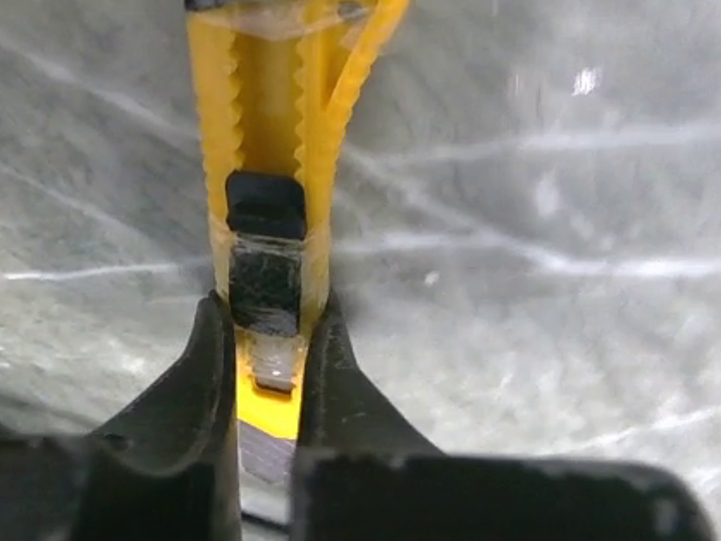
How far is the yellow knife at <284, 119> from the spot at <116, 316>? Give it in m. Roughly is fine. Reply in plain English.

I'd say 0.08 m.

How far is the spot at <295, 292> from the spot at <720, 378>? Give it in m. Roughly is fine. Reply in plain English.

I'd say 0.10 m.

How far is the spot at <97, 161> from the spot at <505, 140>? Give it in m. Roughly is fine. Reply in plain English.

I'd say 0.08 m.

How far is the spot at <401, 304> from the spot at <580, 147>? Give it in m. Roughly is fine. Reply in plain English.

I'd say 0.05 m.

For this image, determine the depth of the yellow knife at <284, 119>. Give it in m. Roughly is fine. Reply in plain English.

Close to 0.11 m.

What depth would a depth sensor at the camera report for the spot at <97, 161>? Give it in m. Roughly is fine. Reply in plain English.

0.13 m.

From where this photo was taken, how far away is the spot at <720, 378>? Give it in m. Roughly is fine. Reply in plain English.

Depth: 0.15 m.

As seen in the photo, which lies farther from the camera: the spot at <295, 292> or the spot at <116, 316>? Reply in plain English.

The spot at <116, 316> is the farther one.

